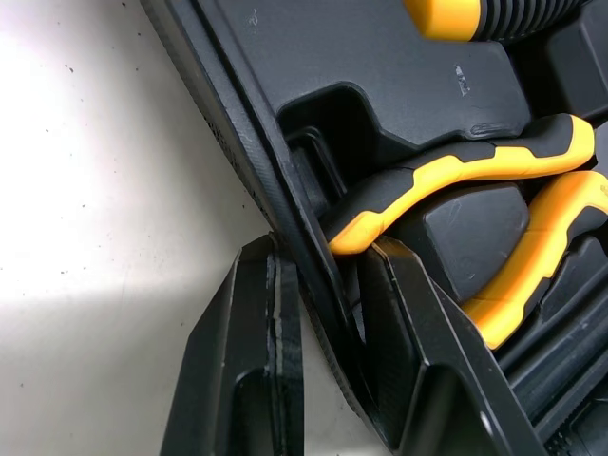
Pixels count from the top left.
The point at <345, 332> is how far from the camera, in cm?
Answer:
7.9 centimetres
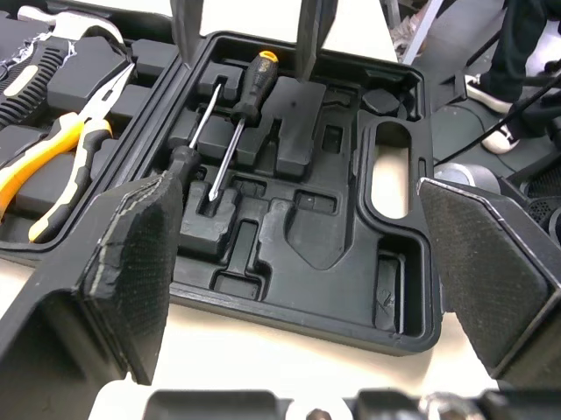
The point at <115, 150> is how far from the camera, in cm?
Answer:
21.1 centimetres
